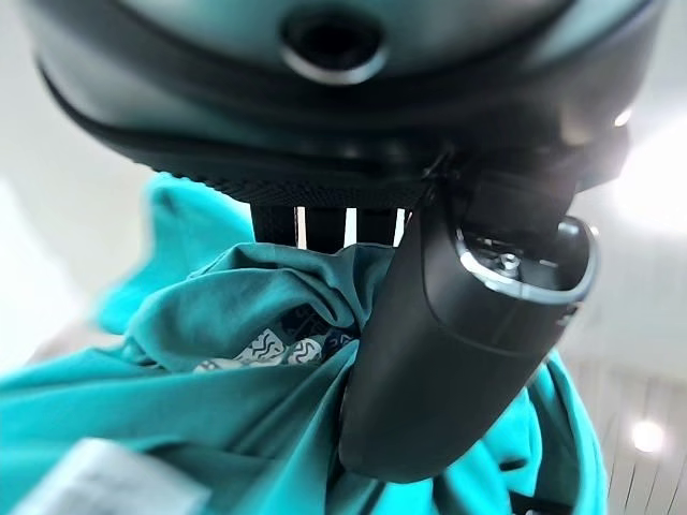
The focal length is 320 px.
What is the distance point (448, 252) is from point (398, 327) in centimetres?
2.0

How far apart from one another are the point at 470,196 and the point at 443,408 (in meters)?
0.046

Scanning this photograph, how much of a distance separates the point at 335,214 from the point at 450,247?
2.09 inches

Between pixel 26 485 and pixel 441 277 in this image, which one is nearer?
pixel 441 277

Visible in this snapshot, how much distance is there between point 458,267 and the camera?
0.185ft

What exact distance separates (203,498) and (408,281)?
107 mm

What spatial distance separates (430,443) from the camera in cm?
8.2

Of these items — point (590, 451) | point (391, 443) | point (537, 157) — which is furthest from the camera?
point (590, 451)

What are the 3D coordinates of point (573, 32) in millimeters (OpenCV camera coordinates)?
(26, -29, 39)

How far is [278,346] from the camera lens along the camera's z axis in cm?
10.7

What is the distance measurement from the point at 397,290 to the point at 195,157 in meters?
0.046

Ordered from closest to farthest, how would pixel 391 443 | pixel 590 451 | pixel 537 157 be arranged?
pixel 537 157 < pixel 391 443 < pixel 590 451

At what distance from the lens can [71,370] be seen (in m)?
0.129

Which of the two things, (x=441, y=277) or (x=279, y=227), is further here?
(x=279, y=227)

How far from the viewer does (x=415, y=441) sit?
0.083m

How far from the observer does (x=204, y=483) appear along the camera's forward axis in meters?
0.112

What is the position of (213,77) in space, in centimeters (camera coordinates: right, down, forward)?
(-2.1, -2.7, 4.6)

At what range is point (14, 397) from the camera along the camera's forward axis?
0.397 ft

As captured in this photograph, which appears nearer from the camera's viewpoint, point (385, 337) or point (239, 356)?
point (385, 337)

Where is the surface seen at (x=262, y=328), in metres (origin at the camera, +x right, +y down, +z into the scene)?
(-0.032, 0.020, 0.109)

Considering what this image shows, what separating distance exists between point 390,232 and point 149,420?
110 millimetres

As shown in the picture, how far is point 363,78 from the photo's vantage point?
46 mm

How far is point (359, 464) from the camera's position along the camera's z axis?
0.309ft
